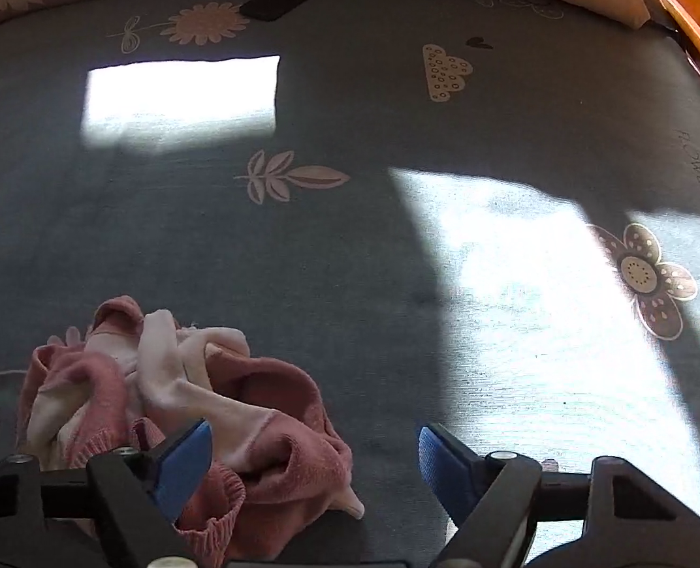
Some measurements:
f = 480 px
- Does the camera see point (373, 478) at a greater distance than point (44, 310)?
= No
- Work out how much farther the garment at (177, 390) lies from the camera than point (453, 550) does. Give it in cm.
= 26.0
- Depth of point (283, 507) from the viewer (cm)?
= 32.1
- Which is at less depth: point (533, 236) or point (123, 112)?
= point (533, 236)
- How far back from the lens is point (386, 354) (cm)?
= 44.2
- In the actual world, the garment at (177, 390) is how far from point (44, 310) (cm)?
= 26.1
